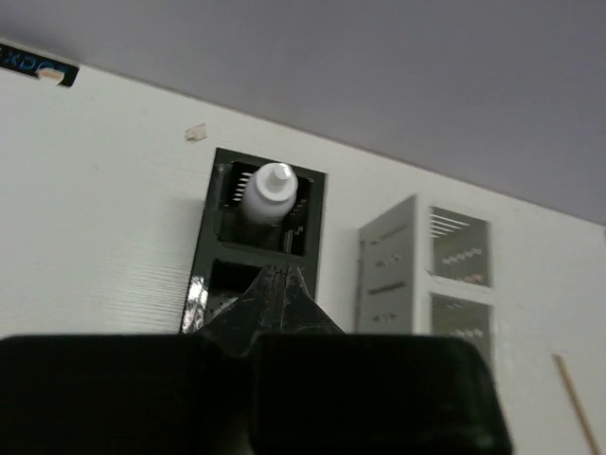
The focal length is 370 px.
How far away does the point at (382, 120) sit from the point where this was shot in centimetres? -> 48.1
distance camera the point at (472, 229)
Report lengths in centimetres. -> 41.6
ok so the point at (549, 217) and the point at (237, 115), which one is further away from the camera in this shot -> point at (549, 217)
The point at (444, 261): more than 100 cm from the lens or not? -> no
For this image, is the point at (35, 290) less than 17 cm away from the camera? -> no
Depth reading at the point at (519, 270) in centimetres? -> 56.2
